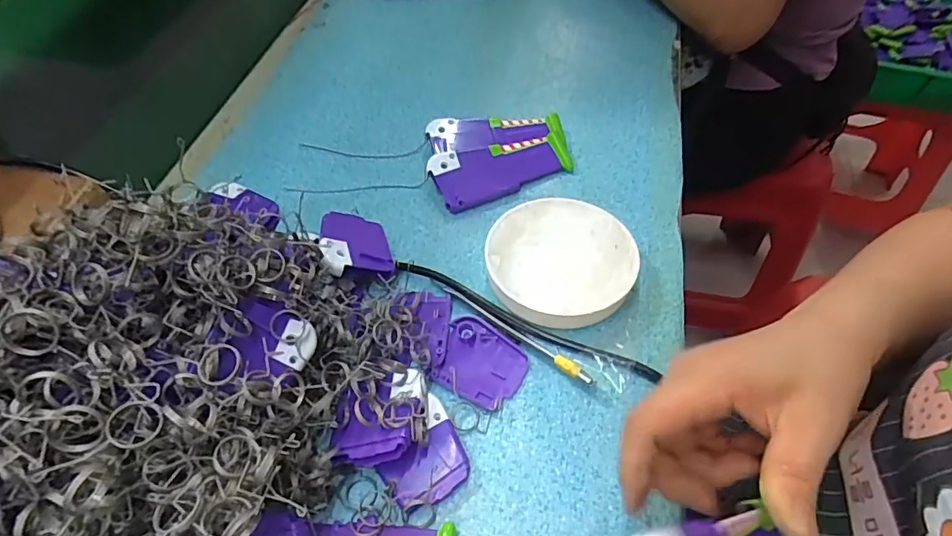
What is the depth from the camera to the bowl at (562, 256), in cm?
38.6
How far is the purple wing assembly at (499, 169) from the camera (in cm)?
46.7
